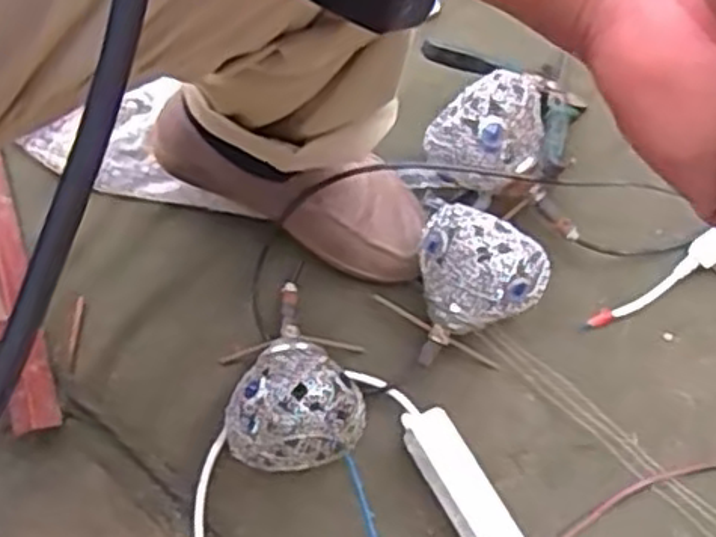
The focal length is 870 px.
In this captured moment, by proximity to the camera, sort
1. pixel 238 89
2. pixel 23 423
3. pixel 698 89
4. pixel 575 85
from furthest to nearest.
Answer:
pixel 575 85 → pixel 23 423 → pixel 238 89 → pixel 698 89

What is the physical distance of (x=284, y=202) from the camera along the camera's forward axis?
0.71 m

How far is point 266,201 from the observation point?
713 millimetres

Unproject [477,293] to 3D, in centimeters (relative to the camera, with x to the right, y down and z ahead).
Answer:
(9.2, 1.9, 67.1)

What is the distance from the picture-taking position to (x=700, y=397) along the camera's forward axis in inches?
28.73

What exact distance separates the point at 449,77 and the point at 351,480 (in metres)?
0.35

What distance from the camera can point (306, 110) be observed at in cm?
58.1

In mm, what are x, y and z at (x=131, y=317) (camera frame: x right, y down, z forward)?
(-195, 42, 759)

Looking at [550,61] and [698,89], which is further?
[550,61]

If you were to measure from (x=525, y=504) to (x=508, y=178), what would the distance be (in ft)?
0.87

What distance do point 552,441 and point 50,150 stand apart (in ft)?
1.65

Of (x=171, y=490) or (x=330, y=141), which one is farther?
(x=171, y=490)

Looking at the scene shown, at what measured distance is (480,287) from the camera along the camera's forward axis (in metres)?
0.67

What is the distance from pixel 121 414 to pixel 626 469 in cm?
41.8

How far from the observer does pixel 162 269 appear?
765mm

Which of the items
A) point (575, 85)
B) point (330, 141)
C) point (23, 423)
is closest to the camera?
point (330, 141)

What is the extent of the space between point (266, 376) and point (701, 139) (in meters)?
0.48

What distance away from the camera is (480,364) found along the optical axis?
29.17 inches

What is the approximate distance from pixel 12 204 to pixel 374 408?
0.36 m

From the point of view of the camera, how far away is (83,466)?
2.348 feet

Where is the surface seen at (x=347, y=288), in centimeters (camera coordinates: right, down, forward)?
(-0.9, 1.8, 75.2)

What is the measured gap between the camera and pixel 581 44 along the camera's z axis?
21.8cm
